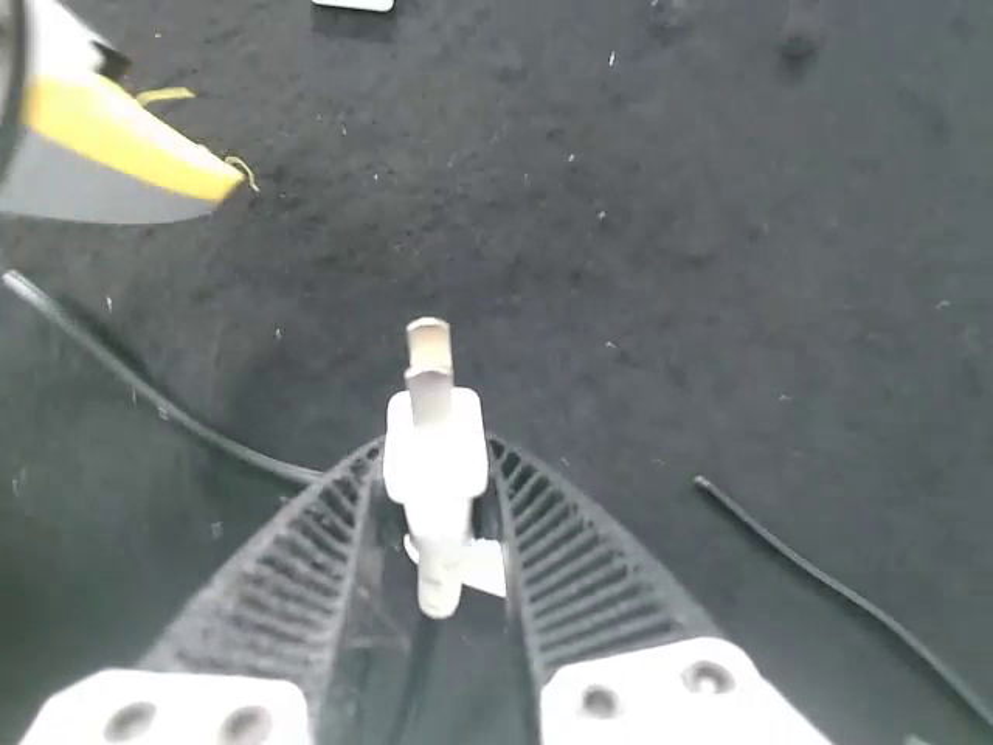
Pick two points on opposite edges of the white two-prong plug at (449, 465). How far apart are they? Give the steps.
True span: about 1.7 cm
Edge pixels: (383, 475), (487, 460)
Span in the image = sqrt((487 - 383)^2 + (475 - 460)^2) = 105 px
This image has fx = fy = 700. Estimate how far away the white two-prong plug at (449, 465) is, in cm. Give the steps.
Depth = focal length * true span / span in the image = 700 * 1.7 / 105 = 11.3 cm
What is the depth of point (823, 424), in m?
0.226
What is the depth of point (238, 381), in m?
0.212
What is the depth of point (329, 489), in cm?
10.9
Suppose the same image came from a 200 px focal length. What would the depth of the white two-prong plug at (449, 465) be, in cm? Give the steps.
Depth = focal length * true span / span in the image = 200 * 1.7 / 105 = 3.2 cm
